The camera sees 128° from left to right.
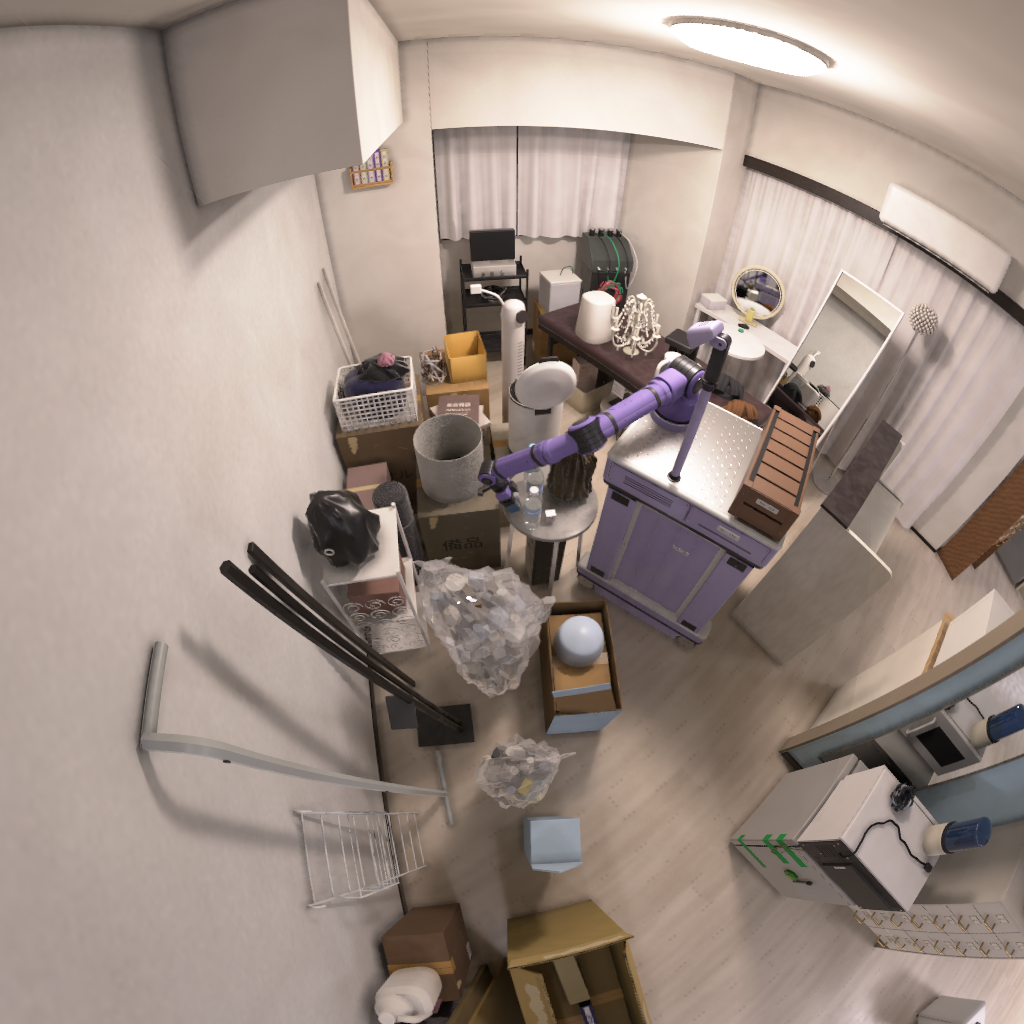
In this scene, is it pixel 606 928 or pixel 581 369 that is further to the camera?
pixel 581 369

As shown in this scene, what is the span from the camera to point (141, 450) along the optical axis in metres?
0.58

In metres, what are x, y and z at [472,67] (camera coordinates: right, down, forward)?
(-0.199, -2.241, 1.523)

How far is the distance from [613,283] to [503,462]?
216.6 centimetres

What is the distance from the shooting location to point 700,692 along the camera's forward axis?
1952 millimetres

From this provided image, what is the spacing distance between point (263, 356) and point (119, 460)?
0.81 m

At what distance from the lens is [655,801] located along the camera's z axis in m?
1.65

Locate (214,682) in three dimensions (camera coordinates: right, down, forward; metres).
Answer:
(-0.564, 0.323, 0.698)

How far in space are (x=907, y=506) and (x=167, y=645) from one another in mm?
3893

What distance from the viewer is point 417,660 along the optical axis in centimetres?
206.0

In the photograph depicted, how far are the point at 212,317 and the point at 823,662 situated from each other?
2.96 meters

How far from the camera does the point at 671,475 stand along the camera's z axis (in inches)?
58.39

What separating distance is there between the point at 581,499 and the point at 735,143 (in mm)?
2525

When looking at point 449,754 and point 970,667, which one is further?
point 449,754

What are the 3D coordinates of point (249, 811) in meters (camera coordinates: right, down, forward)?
(-0.515, 0.588, 0.658)

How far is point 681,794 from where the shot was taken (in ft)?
5.45

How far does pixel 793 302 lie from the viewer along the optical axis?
2.55m

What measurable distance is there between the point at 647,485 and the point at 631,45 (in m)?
2.28

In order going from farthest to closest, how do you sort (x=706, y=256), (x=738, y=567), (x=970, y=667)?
(x=706, y=256)
(x=738, y=567)
(x=970, y=667)

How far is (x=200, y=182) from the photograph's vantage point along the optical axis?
67.7cm

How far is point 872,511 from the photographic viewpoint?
180.7 centimetres

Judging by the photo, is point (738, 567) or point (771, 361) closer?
point (738, 567)

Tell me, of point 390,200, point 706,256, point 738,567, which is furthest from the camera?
point 706,256
